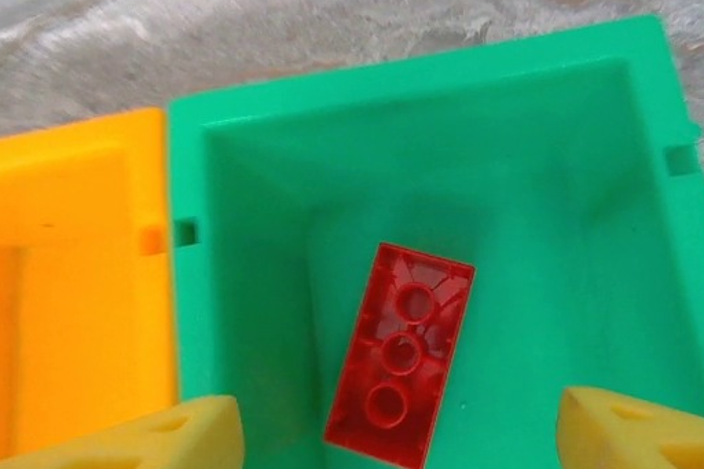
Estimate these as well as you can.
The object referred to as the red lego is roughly sixty-three millimetres long.
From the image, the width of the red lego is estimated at thirty-one millimetres.
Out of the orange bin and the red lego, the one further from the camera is the orange bin.
